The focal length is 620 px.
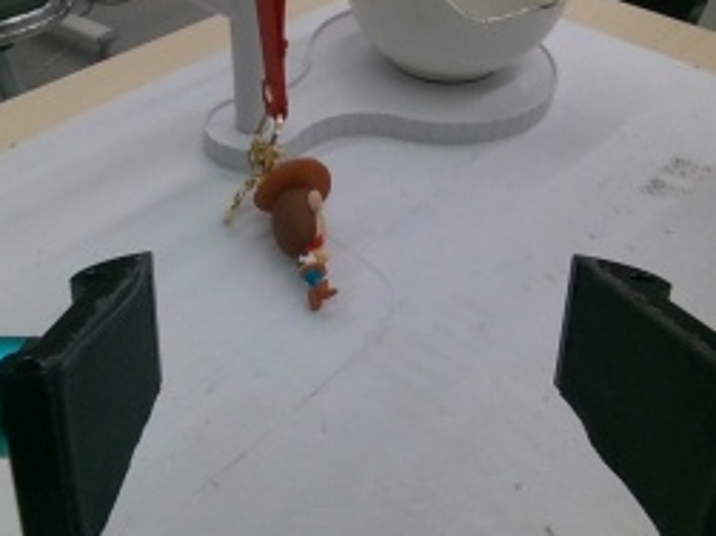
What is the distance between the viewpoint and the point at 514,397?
0.851 ft

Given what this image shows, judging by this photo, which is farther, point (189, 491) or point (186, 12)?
point (186, 12)

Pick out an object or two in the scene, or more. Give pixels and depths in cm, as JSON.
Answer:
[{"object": "small figurine", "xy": [300, 223], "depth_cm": 28.4}, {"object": "white post", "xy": [243, 29], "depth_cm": 30.5}]

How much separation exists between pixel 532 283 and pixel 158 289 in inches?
6.96

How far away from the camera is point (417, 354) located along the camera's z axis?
27.0cm

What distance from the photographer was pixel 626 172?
373 mm

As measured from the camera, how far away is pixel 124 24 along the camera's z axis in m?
1.805

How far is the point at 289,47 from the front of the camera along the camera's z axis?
0.424m

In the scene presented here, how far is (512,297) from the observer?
0.975 feet

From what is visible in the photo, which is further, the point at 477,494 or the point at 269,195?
the point at 269,195

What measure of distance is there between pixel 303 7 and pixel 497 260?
31.6cm

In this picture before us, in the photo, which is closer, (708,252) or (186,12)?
(708,252)

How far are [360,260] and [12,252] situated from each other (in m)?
0.170

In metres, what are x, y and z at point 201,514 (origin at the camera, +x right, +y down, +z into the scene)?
(-0.055, 0.087, 0.213)

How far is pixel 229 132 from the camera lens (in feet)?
1.141

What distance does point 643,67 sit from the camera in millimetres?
462

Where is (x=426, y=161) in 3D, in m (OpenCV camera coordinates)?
(0.039, -0.062, 0.365)

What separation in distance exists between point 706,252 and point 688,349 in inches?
11.31
